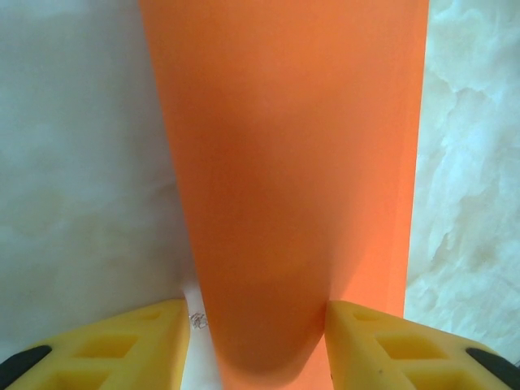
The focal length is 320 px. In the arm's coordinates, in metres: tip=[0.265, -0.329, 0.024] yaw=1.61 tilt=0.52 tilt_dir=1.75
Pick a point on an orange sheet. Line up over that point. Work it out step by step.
Orange sheet: at (289, 97)
Spot straight below the gripper: (252, 308)
Offset right in the picture ≈ 0.011 m
Offset up in the picture ≈ 0.060 m
Picture right, in the arm's axes = (cos(yaw), sin(yaw)) = (cos(1.61), sin(1.61)) = (-0.039, 0.999)
Picture up, in the arm's axes = (-sin(yaw), cos(yaw)) = (-0.999, -0.039)
Move = offset right · picture right + offset up · picture up = 0.011 · (-0.039, 0.999) + 0.060 · (-0.999, -0.039) = (-0.060, 0.009) m
Target = tip + move = (0.265, -0.329) + (-0.060, 0.009) = (0.205, -0.320) m
Length of the move = √((-0.060)² + 0.009²) = 0.061 m
Lined up before the move (within 0.02 m)? 0.061 ≥ 0.02, so no
